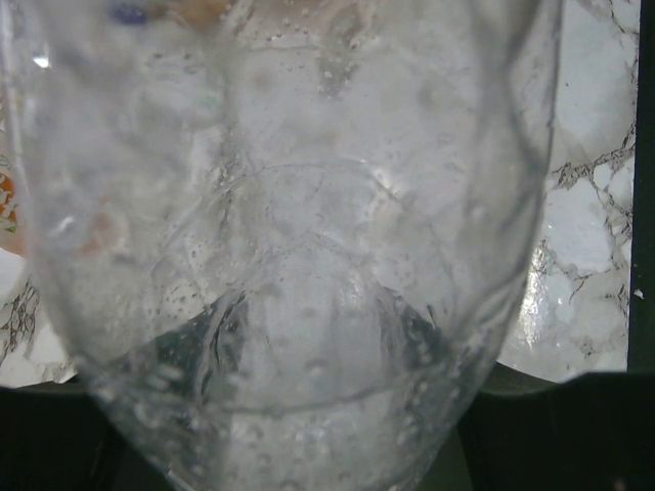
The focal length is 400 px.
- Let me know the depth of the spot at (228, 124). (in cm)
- It's 30.3 centimetres away.
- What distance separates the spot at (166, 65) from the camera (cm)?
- 32.9 centimetres or so.
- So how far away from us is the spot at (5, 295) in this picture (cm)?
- It's about 28.9 centimetres away.
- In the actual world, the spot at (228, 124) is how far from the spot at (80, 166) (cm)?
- Roughly 12.5 centimetres in a straight line.
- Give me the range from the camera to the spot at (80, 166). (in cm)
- Close to 31.5 centimetres.
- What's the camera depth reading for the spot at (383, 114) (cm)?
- It's about 28.8 centimetres away.
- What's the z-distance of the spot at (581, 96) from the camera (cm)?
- Roughly 26.1 centimetres.
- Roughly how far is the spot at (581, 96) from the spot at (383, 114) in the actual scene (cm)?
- Somewhere around 13.0 centimetres.
